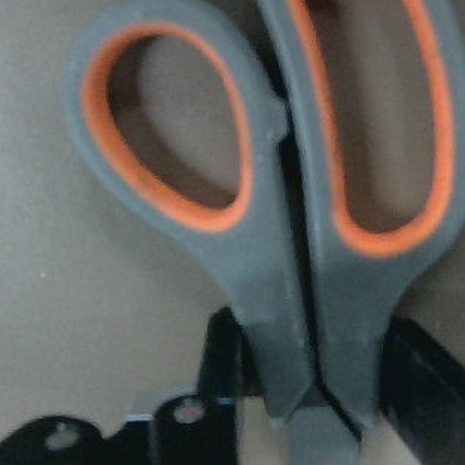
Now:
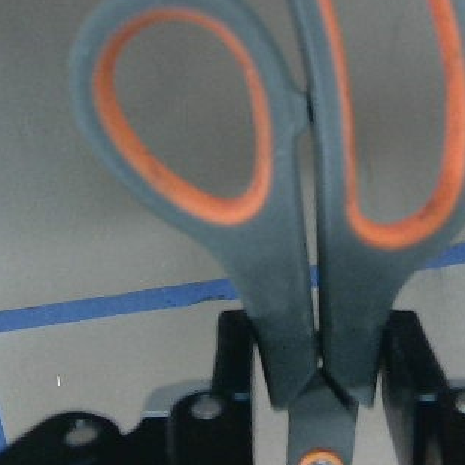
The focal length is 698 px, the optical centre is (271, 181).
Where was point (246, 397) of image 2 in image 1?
on the gripper
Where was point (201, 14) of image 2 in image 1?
moved
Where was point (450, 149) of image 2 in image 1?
moved
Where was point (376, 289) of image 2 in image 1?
moved
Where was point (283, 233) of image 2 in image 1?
moved
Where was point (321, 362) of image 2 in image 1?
moved
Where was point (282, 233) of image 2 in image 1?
moved
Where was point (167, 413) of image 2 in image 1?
on the gripper
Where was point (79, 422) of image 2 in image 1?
on the gripper
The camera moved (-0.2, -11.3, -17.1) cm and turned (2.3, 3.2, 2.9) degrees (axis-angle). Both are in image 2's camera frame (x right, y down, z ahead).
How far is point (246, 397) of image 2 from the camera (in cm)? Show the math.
Match in image 1: it moves with the camera, so can't triangulate
Depth by eye ≈ 11.8 cm
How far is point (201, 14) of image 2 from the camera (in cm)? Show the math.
Match in image 1: it moved, so can't triangulate
Depth by eye ≈ 13.1 cm
